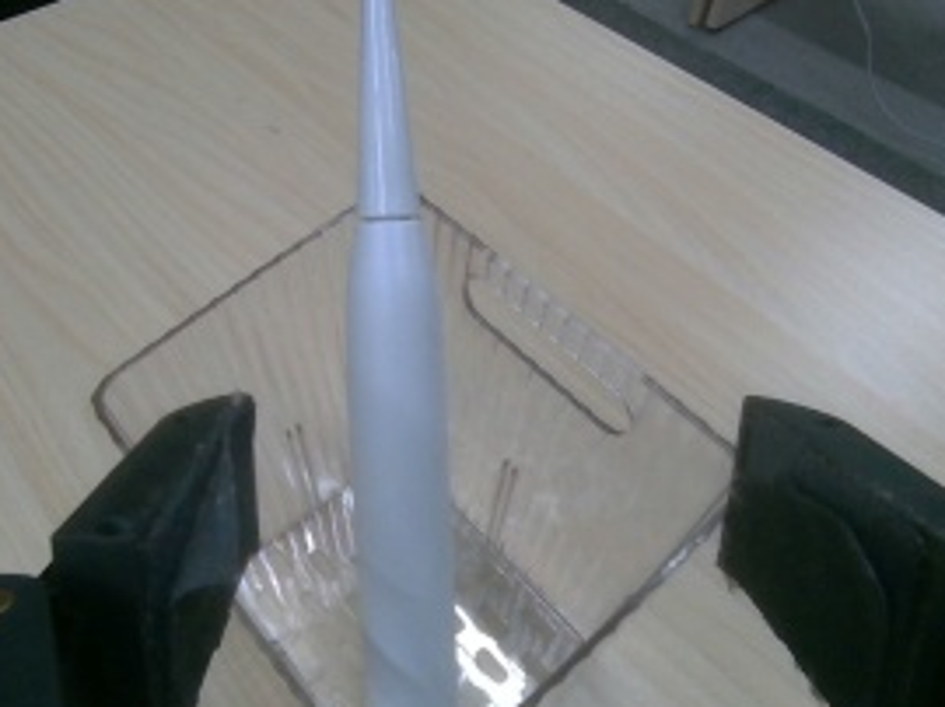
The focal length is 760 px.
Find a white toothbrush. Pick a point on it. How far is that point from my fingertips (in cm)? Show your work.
Where the fingertips would meet: at (482, 436), depth ≈ 11.2 cm
White toothbrush: at (400, 407), depth ≈ 17.6 cm
Ahead = object depth - fingertip depth = 17.6 - 11.2 = 6.4 cm
Right of the fingertips ≈ -1.4 cm
Down from the fingertips ≈ -0.3 cm
Distance = √(ahead² + right² + down²) = √(6.4² + (-1.4)² + (-0.3)²) = 6.6 cm
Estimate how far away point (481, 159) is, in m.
0.38
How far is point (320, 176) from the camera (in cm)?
36.7
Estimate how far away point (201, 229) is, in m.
0.35
